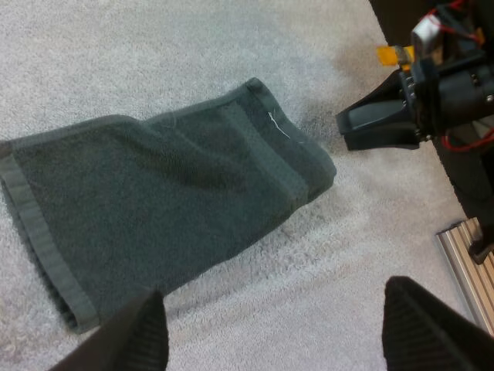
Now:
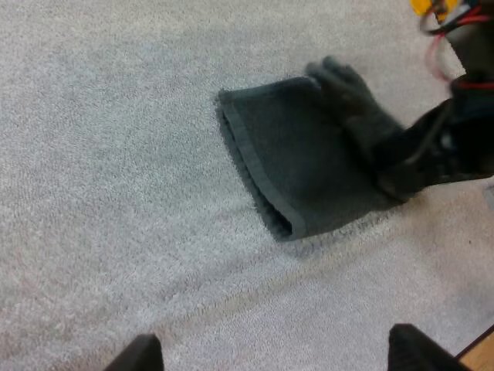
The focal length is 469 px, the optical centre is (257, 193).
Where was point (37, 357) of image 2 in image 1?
out of view
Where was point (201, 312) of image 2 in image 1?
out of view
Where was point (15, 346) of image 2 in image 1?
out of view
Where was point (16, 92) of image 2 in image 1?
out of view
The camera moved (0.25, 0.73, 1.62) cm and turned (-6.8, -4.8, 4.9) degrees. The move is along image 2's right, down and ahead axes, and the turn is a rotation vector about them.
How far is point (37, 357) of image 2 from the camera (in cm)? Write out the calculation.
Same point in image 1: out of view, so can't triangulate
Depth ≈ 31.4 cm
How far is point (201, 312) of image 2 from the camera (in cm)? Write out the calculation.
Same point in image 1: out of view, so can't triangulate
Depth ≈ 36.9 cm
